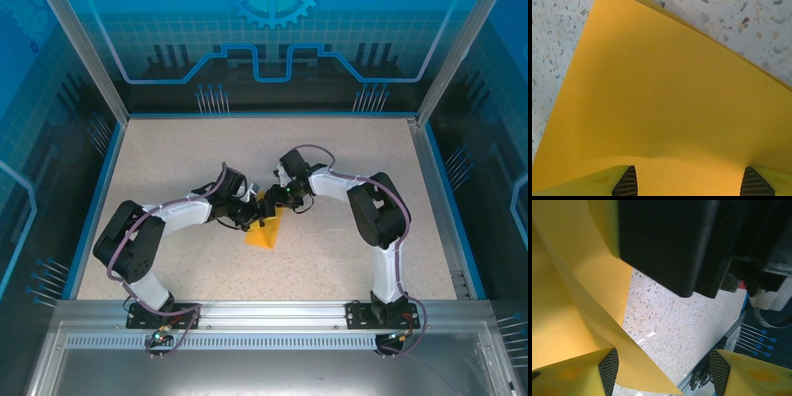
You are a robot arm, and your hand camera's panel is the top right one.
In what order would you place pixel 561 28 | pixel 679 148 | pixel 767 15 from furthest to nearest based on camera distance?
pixel 561 28
pixel 679 148
pixel 767 15

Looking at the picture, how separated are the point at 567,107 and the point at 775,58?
0.321 ft

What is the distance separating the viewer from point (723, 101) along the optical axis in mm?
88

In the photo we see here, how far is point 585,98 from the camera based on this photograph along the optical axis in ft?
0.409

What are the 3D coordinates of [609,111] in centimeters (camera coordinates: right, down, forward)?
(-2.2, 0.6, 11.8)

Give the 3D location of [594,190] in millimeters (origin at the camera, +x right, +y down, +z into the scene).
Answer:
(-18, 24, 75)

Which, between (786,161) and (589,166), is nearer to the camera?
(786,161)

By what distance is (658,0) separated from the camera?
0.093 m

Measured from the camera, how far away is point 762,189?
0.077 m

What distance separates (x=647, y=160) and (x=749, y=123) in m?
0.048

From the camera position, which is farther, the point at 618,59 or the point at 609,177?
the point at 618,59

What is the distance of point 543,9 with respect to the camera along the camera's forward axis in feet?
0.432

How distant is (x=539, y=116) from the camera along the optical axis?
0.158 meters

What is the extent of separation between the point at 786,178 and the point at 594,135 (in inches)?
3.34

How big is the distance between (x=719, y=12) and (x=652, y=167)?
68 mm

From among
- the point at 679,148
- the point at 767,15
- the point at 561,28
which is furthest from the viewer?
the point at 561,28

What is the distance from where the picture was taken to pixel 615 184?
3.06 inches

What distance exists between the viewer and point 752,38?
7.8 centimetres

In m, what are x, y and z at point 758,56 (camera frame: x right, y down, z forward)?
(0.029, -0.012, 0.078)

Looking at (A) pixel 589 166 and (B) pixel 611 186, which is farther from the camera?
(A) pixel 589 166

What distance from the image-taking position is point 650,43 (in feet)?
0.322

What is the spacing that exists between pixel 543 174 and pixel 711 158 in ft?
0.346

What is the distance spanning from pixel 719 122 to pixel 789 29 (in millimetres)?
37
